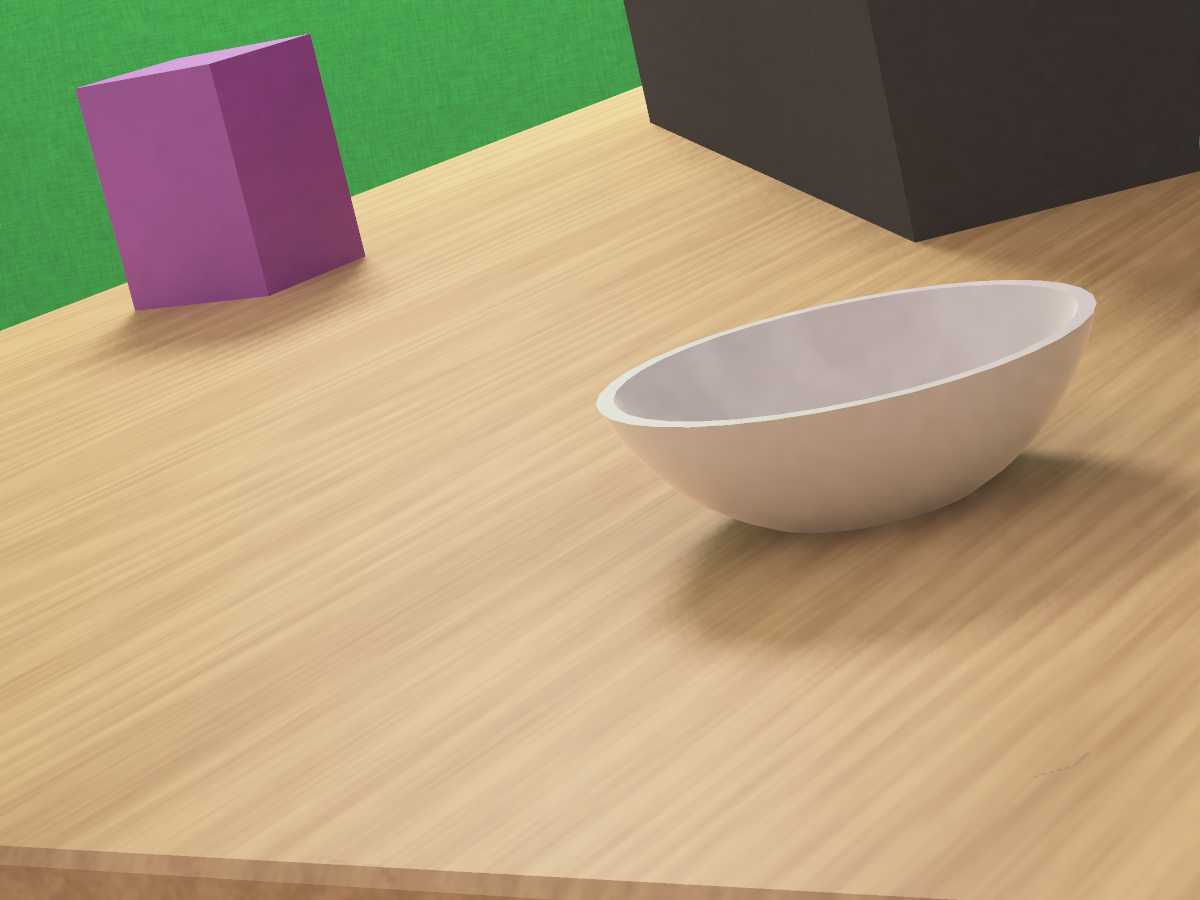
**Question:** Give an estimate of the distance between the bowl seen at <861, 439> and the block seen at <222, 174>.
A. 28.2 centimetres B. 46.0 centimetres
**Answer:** B. 46.0 centimetres

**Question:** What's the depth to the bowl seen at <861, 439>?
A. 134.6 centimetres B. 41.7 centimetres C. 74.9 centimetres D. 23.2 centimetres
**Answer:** B. 41.7 centimetres

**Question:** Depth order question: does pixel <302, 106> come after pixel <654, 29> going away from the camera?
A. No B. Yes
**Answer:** A. No

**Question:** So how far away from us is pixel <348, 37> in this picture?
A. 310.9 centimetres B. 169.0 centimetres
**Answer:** A. 310.9 centimetres

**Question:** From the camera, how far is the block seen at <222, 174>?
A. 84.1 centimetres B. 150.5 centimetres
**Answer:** A. 84.1 centimetres

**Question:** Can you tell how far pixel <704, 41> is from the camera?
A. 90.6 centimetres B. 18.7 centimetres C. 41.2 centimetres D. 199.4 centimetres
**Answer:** A. 90.6 centimetres

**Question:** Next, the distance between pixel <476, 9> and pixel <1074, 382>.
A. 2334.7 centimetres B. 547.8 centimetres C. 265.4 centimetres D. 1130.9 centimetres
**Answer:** C. 265.4 centimetres

